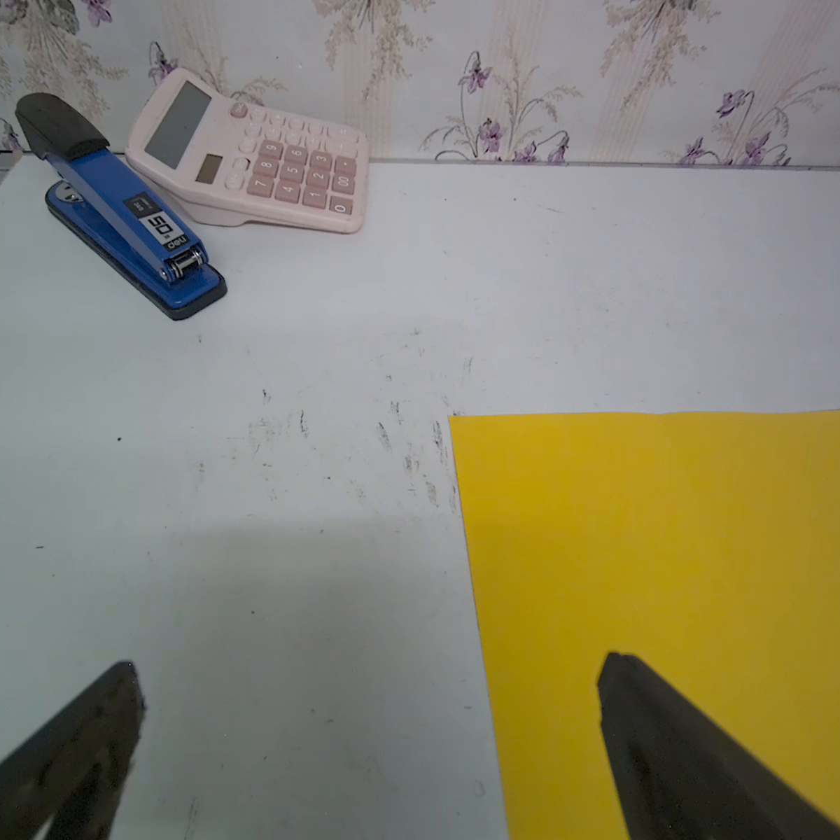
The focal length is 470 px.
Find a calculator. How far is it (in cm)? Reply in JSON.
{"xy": [243, 162], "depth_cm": 30.9}
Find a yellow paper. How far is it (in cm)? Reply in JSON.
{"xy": [733, 547], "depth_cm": 19.6}
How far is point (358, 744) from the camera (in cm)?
15.3
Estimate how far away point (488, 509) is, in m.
0.203
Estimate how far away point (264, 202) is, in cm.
29.3
